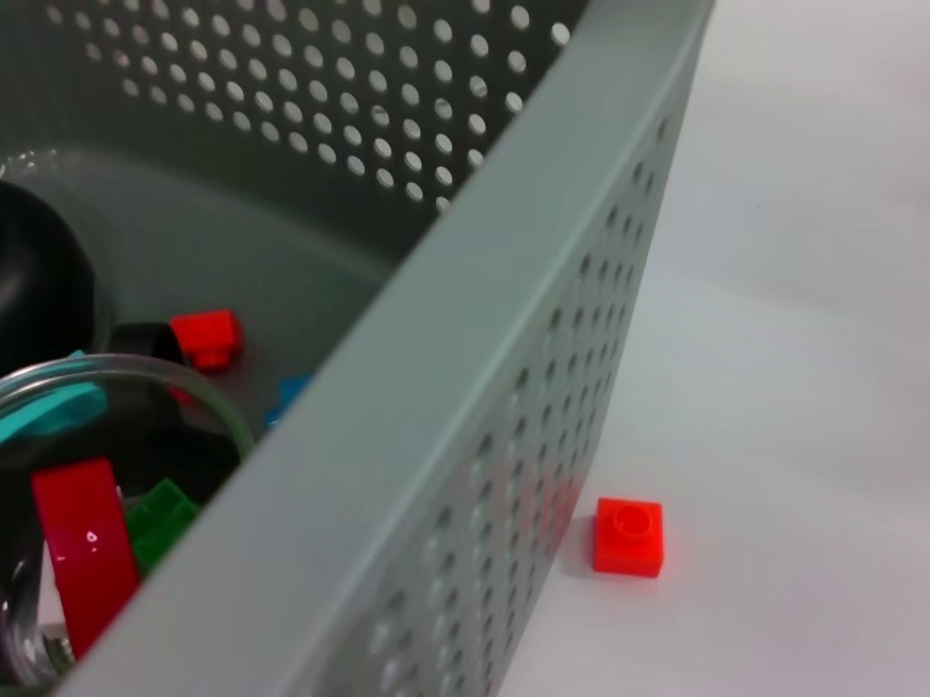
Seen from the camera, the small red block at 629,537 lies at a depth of 0.213m.
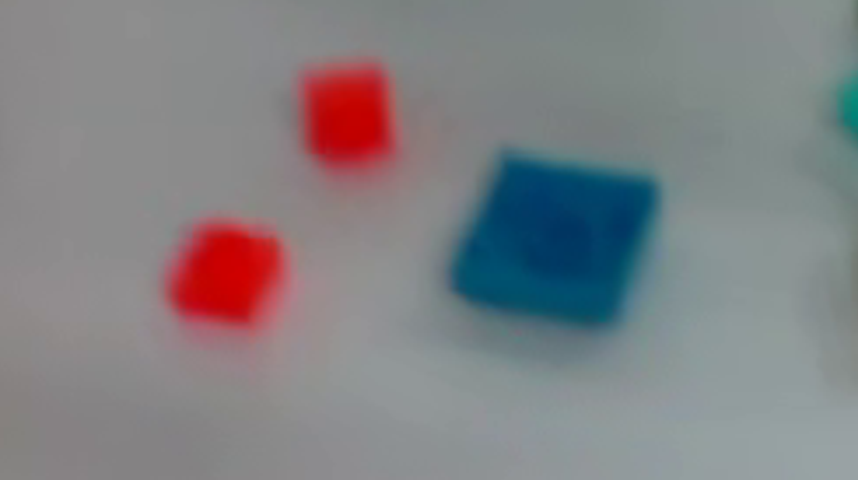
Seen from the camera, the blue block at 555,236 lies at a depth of 0.389m.
